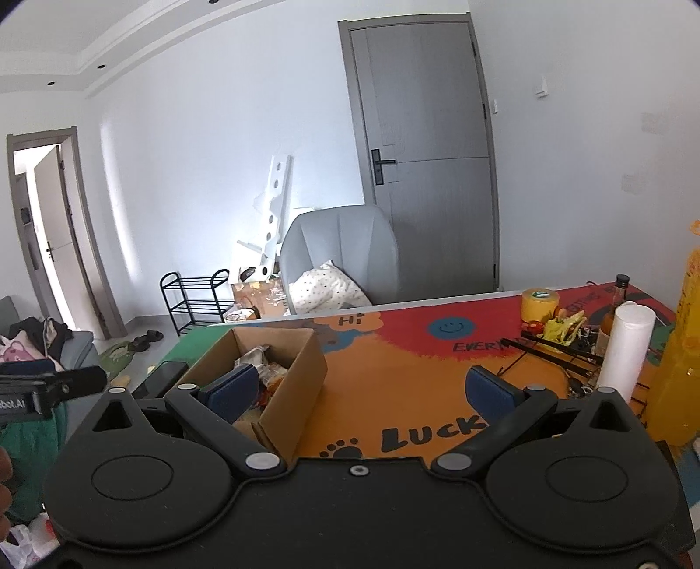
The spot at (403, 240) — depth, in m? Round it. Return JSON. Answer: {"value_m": 2.2}
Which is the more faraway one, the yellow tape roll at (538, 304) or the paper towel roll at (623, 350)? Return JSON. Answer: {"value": "yellow tape roll"}
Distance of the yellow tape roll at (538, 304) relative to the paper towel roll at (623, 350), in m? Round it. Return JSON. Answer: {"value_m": 0.3}
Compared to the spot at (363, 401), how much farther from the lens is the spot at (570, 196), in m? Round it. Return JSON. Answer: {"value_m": 0.5}
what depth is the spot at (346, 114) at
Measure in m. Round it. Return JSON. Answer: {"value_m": 1.9}
